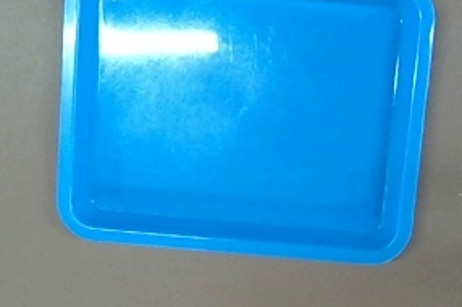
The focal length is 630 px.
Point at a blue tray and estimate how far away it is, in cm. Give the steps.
Pixel: (244, 100)
Edges: (62, 93), (423, 123)
Span in pixels = sqrt((423 - 62)^2 + (123 - 93)^2) = 362 px
Physical span ≈ 33.4 cm
Depth = focal length * physical span / span in pixels = 630 * 33.4 / 362 = 58.1 cm
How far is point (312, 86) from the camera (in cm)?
60.0
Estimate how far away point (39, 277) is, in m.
0.623
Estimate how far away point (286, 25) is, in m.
0.593
